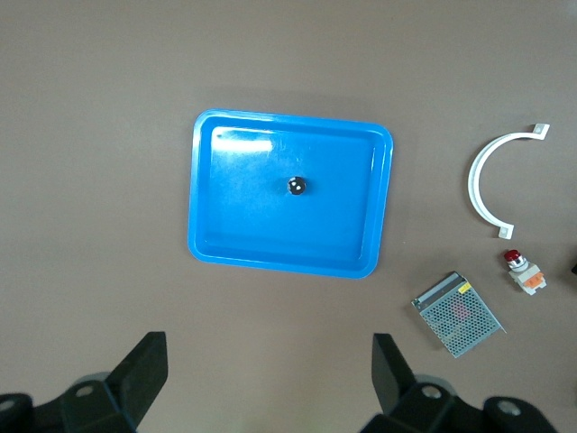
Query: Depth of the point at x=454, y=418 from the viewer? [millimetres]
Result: 97 millimetres
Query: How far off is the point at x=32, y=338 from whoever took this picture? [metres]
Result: 0.691 metres
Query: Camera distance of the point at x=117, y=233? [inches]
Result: 25.6 inches
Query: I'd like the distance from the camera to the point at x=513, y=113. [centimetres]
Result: 58.4 centimetres
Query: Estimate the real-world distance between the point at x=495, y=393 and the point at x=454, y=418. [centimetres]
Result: 72.1 centimetres
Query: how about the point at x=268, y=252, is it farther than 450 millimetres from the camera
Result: yes
